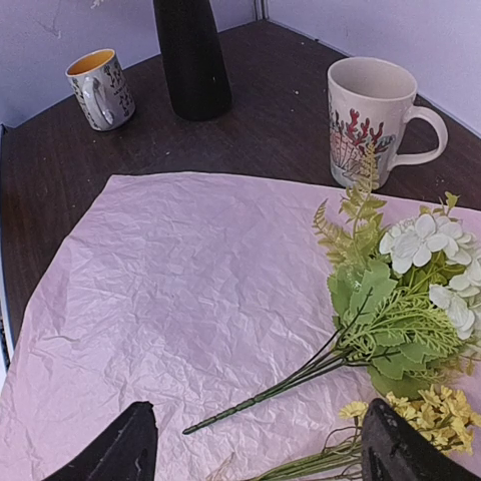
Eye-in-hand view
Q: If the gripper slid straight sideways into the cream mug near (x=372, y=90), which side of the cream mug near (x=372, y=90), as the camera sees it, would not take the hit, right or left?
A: Right.
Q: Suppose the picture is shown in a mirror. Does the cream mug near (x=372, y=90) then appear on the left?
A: Yes.
